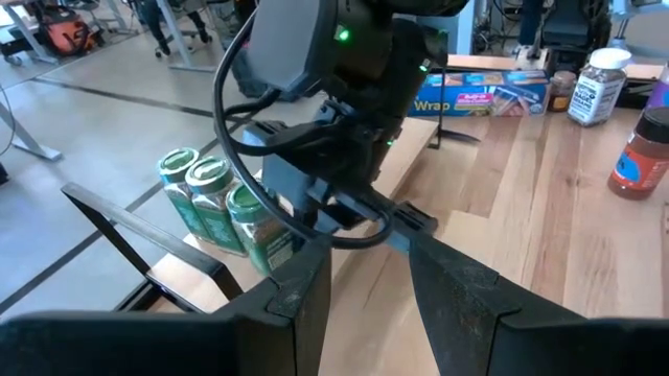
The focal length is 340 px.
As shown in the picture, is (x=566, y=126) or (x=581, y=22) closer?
(x=581, y=22)

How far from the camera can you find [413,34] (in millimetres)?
224

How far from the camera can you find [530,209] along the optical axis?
1.393ft

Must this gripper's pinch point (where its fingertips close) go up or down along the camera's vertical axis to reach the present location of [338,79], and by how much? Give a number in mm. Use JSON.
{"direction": "up", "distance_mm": 84}

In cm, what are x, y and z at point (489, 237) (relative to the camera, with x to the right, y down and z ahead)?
(18.2, 5.6, 40.3)

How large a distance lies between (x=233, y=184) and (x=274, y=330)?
0.29 m

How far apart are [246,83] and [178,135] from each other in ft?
2.18

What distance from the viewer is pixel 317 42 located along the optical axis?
0.553ft

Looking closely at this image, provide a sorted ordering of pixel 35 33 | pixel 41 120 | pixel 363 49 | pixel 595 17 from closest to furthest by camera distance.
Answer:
1. pixel 363 49
2. pixel 595 17
3. pixel 41 120
4. pixel 35 33

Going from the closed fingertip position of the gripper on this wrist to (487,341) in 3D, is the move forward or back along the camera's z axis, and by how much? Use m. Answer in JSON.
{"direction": "back", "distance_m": 0.049}

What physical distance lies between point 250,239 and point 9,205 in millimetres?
2704

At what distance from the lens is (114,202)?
2001 mm

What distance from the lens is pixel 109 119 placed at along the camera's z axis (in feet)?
9.57

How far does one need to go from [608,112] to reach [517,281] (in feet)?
1.16

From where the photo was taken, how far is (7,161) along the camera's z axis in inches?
101.24

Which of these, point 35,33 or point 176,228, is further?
point 35,33

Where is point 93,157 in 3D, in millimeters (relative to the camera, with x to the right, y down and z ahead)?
(-1790, -248, 2464)

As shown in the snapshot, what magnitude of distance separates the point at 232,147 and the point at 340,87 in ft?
0.24

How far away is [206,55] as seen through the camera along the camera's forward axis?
12.234ft

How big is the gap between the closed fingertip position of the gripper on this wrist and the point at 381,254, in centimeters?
30.7

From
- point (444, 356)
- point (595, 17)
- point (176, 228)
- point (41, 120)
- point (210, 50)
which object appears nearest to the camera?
point (444, 356)

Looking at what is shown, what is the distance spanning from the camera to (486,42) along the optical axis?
8.828 feet

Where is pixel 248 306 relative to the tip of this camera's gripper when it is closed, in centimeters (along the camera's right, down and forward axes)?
(-2.6, 0.2, -4.8)

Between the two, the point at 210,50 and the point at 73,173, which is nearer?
the point at 73,173

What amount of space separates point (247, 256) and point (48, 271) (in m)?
1.86

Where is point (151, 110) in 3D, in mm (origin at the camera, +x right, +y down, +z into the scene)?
(-1632, -709, 2950)

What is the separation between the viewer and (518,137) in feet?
1.76
